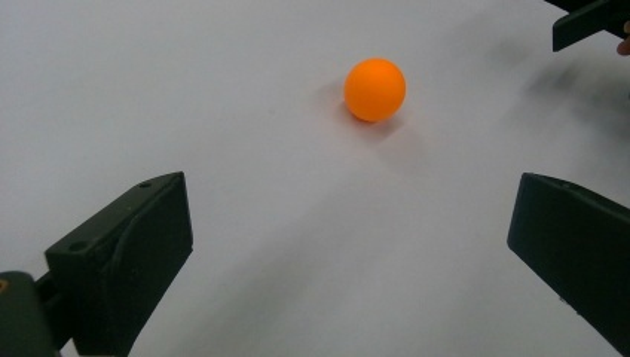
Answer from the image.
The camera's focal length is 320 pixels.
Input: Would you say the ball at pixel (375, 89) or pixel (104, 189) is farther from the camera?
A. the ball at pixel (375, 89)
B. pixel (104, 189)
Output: A
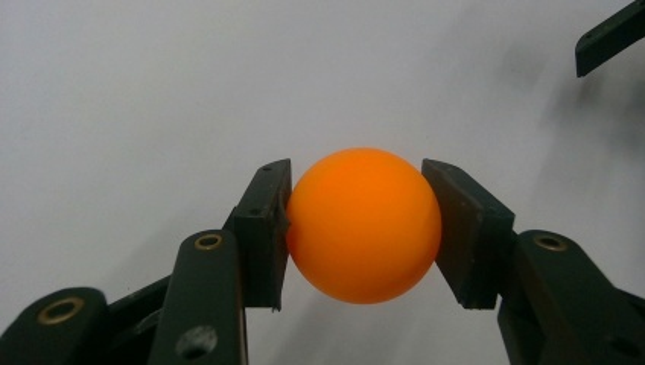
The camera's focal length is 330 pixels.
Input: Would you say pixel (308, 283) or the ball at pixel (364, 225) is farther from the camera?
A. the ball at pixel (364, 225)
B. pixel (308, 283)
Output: B
